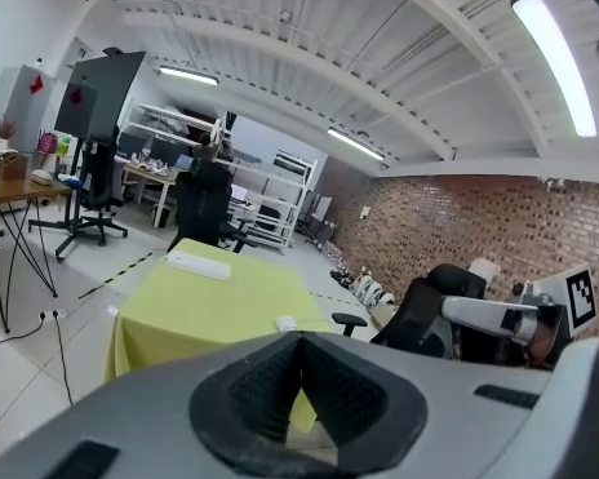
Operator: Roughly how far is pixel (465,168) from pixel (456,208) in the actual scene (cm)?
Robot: 62.7 centimeters
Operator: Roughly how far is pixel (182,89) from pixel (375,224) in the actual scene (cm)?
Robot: 514.5 centimeters
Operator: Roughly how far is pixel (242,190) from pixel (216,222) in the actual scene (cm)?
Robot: 162.6 centimeters
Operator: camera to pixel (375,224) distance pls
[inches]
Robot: 155.7 inches
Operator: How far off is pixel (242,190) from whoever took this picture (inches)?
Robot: 117.6 inches
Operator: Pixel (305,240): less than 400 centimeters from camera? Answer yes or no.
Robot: No
